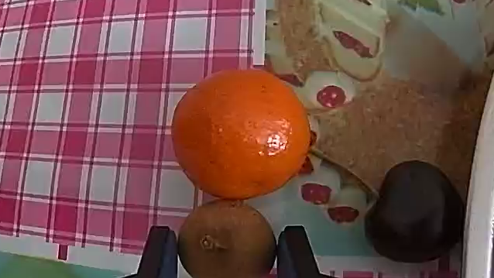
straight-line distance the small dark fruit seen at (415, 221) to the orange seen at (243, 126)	0.052 m
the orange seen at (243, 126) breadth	0.036 m
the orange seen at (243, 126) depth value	0.119 m
